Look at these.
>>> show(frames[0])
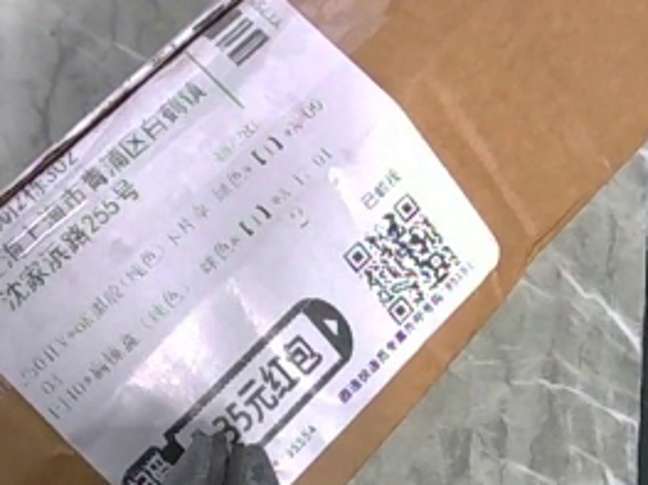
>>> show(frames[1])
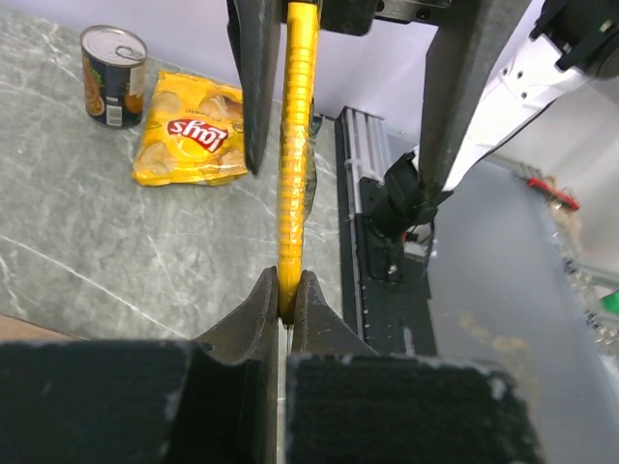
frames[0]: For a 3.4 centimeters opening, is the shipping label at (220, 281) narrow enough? no
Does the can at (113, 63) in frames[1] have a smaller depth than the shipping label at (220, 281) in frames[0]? no
